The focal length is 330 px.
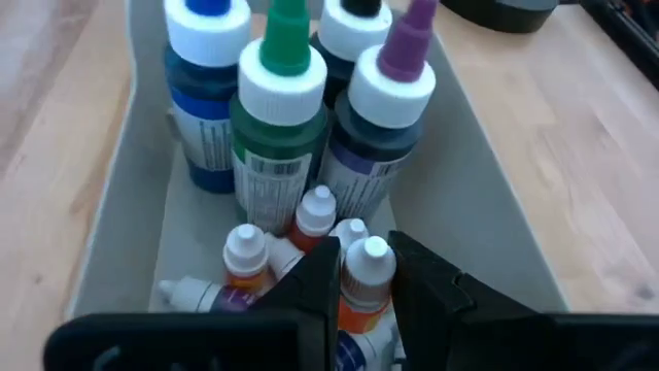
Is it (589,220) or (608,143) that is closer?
(589,220)

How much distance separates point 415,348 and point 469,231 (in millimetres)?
73

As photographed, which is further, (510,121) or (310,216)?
(510,121)

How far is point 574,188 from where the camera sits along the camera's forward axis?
246 millimetres

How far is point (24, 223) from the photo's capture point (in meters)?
0.156

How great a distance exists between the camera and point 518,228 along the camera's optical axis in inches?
4.51

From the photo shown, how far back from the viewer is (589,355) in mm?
36

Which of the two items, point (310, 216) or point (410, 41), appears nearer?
point (410, 41)

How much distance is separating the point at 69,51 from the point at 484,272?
0.282 meters

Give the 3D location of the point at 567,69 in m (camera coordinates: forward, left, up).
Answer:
(0.345, -0.247, 0.122)

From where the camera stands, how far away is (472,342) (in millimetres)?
53

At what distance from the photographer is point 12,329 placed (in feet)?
0.436

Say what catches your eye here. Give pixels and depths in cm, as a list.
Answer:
- bin [135, 206]: 13.9 cm
- small whitish bottle [367, 270]: 9.2 cm

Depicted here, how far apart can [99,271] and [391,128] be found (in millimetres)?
111

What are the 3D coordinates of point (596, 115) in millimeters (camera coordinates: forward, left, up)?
(308, -247, 66)

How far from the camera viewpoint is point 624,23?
39.3cm

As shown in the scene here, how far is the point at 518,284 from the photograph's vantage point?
0.372ft

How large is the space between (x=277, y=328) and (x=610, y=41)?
53.8 cm
